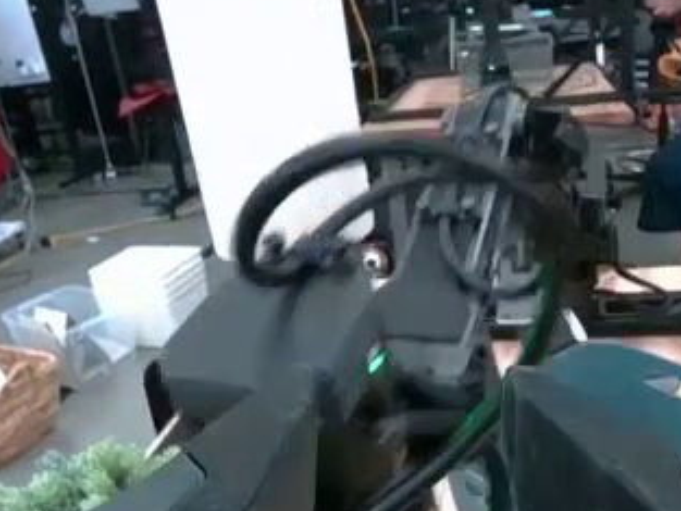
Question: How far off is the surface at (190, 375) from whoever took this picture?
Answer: about 19.8 cm

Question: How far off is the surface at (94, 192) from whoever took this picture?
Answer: about 544.4 cm

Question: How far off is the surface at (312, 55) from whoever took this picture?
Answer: about 59.6 cm

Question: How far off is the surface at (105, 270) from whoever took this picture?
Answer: about 282.3 cm

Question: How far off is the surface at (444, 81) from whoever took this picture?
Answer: about 282.1 cm

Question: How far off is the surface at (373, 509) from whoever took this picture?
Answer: about 22.0 cm

